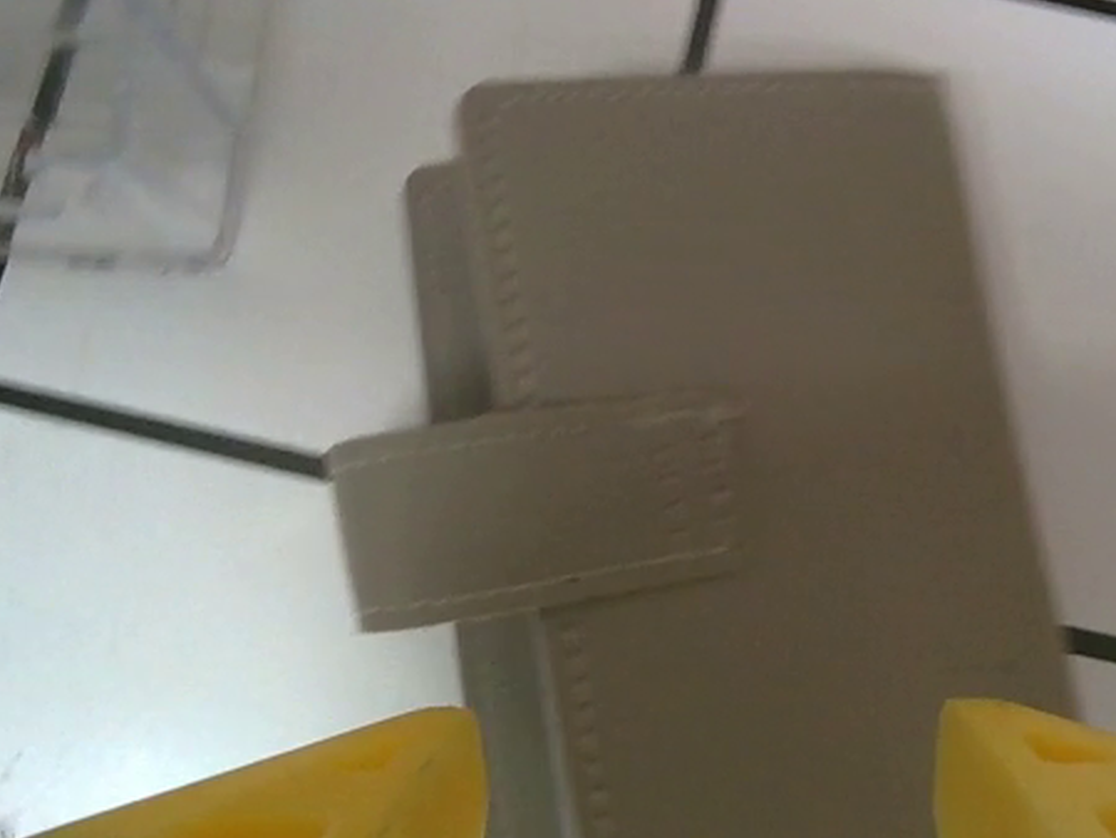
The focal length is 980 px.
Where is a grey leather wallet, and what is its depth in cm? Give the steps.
Pixel: (742, 288)
Edge pixels: (351, 578), (1013, 433)
Apparent span = sqrt((1013 - 351)^2 + (578 - 433)^2) = 678 px
Physical span ≈ 8.7 cm
Depth = focal length * physical span / apparent span = 980 * 8.7 / 678 = 12.6 cm
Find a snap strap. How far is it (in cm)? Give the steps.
Pixel: (539, 511)
Edge pixels: (342, 543), (737, 470)
Apparent span = sqrt((737 - 342)^2 + (543 - 470)^2) = 402 px
Physical span ≈ 4.6 cm
Depth = focal length * physical span / apparent span = 980 * 4.6 / 402 = 11.2 cm
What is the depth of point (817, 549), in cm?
12.3
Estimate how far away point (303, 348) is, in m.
0.15
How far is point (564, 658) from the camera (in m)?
0.11
